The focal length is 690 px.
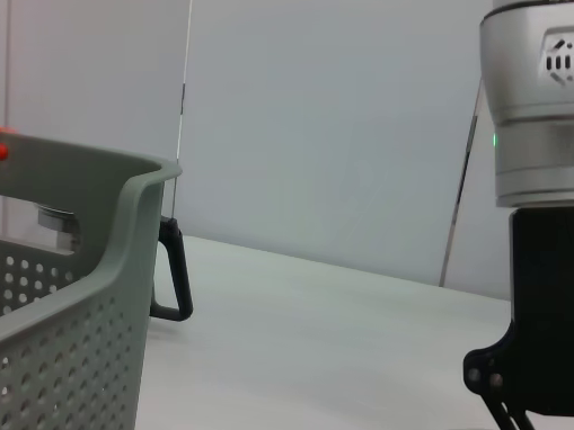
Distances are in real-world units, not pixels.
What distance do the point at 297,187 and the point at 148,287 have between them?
2.072 feet

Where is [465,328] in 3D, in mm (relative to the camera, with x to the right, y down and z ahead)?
(191, 122, 746)

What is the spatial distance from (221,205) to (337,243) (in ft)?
0.58

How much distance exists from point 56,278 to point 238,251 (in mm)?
547

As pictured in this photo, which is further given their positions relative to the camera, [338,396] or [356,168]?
[356,168]

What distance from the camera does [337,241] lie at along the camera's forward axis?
0.95m

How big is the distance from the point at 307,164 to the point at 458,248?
0.23m

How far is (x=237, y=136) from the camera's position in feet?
3.15

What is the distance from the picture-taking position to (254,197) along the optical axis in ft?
3.18

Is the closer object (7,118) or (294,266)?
(7,118)

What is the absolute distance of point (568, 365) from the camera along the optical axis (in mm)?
348

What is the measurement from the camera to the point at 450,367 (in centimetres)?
63.5

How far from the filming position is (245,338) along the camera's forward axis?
2.090ft

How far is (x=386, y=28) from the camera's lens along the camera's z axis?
2.913ft

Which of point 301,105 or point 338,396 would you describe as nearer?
point 338,396

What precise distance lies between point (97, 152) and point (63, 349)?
5.53 inches

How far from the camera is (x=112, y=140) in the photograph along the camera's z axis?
2.864ft

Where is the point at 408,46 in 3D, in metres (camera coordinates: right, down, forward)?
(0.153, -0.213, 0.885)

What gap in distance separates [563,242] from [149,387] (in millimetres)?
318

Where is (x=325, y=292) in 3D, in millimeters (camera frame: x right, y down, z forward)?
(45, 91, 803)

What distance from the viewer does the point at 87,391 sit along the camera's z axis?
0.28 m
